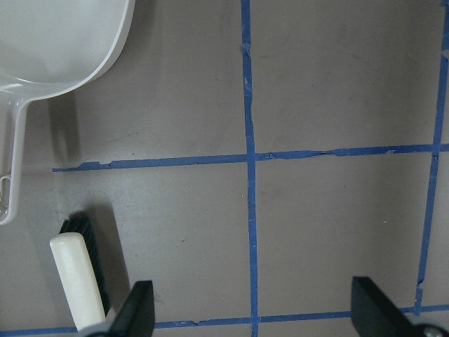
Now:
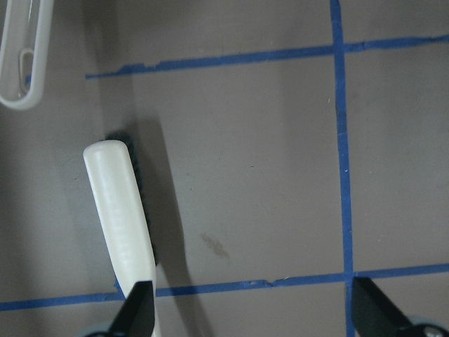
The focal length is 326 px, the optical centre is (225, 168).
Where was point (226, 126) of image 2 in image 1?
[163, 211]
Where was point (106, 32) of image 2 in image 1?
[68, 138]
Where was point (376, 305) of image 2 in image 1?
on the gripper
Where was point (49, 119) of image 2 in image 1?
[23, 200]
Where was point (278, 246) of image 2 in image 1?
[203, 297]
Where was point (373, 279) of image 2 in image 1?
[273, 322]
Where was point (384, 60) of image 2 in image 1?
[284, 168]
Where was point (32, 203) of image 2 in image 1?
[11, 261]
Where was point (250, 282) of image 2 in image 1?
[180, 322]
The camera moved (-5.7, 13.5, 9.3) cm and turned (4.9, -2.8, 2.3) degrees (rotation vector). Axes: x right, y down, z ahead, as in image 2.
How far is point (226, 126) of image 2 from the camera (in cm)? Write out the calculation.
Match in image 1: (163, 211)
Lens distortion: small
Corrected for the turn = (163, 211) rotated by (-4.9, 2.8, -2.3) degrees = (181, 241)
Parallax in y = 241 - 126 = 115 px
Pixels from centre = 241 - 168 = 73 px
Depth = (focal length × move down - pixels from centre × move ahead) / parallax = (326 × 13.5 - 73 × 9.3) / 115 = (4401 - 678.9) / 115 = 3722.1 / 115 = 32.4 cm
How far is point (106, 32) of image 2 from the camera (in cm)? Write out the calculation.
Match in image 1: (68, 138)
Lens distortion: small
Corrected for the turn = (68, 138) rotated by (-4.9, 2.8, -2.3) degrees = (87, 172)
Parallax in y = 172 - 32 = 140 px
Pixels from centre = 172 - 168 = 4 px
Depth = (focal length × move down - pixels from centre × move ahead) / parallax = (326 × 13.5 - 4 × 9.3) / 140 = (4401 - 37.2) / 140 = 4363.8 / 140 = 31.2 cm
